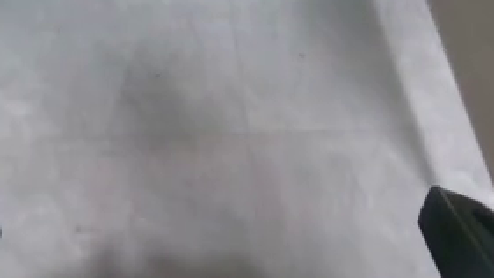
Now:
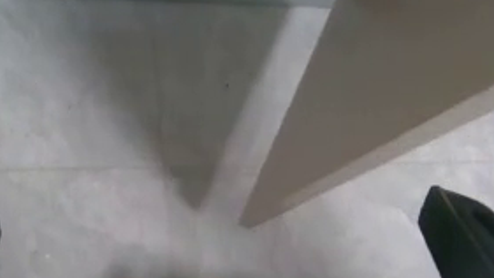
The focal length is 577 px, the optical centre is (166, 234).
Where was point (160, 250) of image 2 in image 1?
[247, 214]
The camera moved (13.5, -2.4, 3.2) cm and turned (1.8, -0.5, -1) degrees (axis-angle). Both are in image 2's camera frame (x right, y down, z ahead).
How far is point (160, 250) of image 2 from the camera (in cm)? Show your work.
Match in image 1: (247, 214)
Lens distortion: small
Corrected for the turn = (247, 214) rotated by (-1.8, 0.5, 1) degrees = (252, 234)
Parallax in x = 252 - 160 = 92 px
Pixels from centre = 252 - 166 = 86 px
Depth = (focal length × move right - pixels from centre × move ahead) / parallax = (577 × 13.5 - 86 × 3.2) / 92 = (7789.5 - 275.2) / 92 = 7514.3 / 92 = 81.7 cm
